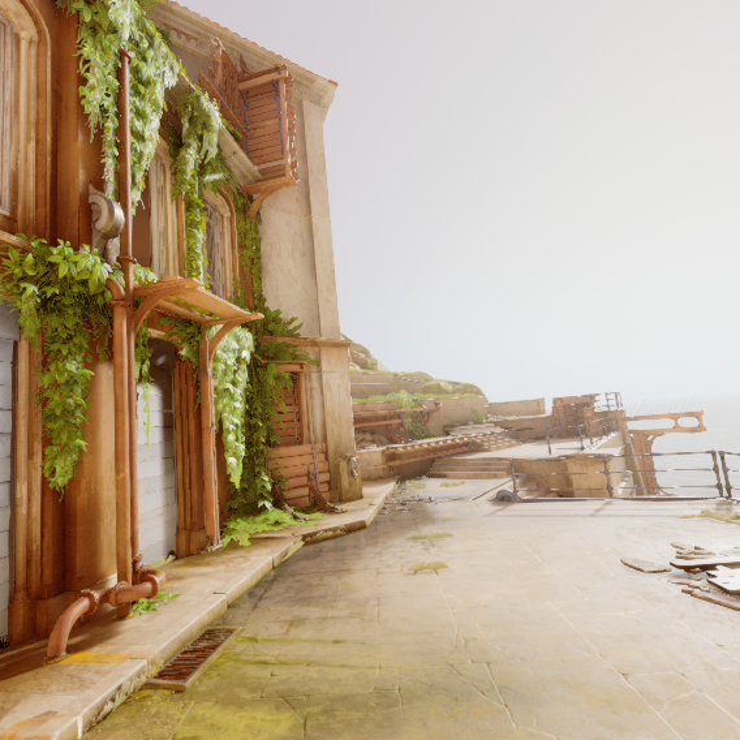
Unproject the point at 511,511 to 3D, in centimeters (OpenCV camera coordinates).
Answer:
(316, 318, 953)

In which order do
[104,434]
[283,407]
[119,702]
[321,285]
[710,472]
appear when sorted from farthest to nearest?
[710,472]
[321,285]
[283,407]
[104,434]
[119,702]

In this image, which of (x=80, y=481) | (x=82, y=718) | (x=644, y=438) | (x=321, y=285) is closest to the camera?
(x=82, y=718)

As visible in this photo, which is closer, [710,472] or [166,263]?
[166,263]

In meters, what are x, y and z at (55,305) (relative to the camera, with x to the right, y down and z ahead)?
(-3.92, -0.80, 5.03)

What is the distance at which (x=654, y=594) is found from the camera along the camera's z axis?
4.97 metres

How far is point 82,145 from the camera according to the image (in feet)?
18.3

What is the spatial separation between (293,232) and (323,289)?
1880 mm

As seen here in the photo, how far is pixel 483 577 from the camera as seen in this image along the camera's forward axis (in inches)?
229

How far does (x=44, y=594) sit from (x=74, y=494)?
1.13 meters

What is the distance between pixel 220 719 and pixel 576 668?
301cm

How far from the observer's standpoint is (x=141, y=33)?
6.60m

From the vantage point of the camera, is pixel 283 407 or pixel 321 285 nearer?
pixel 283 407

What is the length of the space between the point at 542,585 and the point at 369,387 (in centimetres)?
1572

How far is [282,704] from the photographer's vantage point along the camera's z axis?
3449 mm

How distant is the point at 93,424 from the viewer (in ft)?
17.4

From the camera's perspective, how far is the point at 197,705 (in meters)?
3.50

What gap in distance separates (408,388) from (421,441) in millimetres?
4757

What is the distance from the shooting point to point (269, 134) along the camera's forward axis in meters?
11.4

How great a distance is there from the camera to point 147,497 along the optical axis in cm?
679

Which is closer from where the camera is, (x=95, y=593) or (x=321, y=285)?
(x=95, y=593)

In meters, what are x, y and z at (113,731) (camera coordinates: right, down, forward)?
(-2.03, 2.87, 3.22)

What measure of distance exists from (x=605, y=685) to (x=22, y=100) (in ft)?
29.6
